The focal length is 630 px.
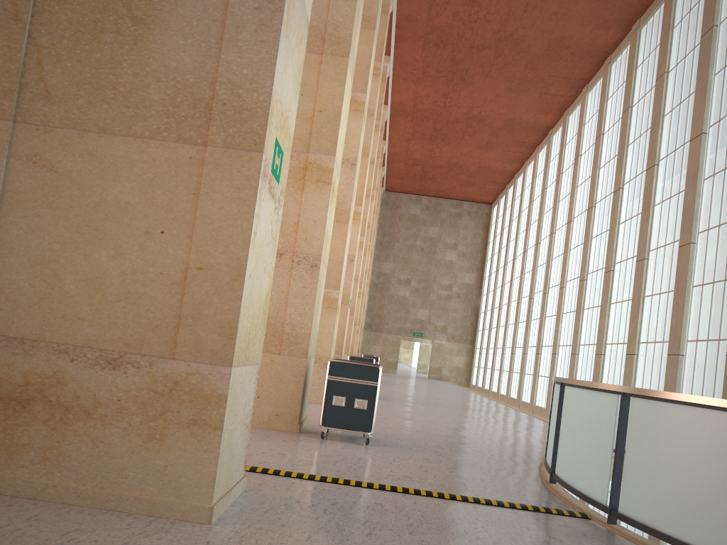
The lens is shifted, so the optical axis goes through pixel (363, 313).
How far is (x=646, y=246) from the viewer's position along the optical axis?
2282 cm

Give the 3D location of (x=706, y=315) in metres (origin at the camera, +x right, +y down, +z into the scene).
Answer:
(9.98, 0.05, 18.30)

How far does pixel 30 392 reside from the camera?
5.91 meters

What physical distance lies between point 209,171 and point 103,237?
120 centimetres

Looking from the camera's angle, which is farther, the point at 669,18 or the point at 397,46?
the point at 397,46

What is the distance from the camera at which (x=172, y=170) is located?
6.05 metres

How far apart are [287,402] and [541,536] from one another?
6.52m

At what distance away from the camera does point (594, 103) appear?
3189 centimetres

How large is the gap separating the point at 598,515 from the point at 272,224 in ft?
18.6

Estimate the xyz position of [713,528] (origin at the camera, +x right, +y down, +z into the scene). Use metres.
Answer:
(3.56, 2.18, 6.39)

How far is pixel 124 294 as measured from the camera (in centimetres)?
598

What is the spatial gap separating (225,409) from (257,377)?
140 cm

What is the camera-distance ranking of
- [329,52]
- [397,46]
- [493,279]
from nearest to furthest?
[329,52] < [397,46] < [493,279]

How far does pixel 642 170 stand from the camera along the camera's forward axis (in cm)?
2440

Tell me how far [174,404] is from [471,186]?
170 ft

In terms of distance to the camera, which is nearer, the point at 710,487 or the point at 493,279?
the point at 710,487

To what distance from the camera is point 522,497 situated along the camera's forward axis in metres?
8.99

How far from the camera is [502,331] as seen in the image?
157 feet

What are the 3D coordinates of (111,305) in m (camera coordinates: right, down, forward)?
(-2.39, -0.08, 5.98)

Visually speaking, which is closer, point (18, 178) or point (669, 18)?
point (18, 178)

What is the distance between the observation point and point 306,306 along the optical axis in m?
12.5

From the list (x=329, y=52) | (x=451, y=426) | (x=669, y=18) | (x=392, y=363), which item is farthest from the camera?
(x=392, y=363)

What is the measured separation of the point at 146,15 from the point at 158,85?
713mm
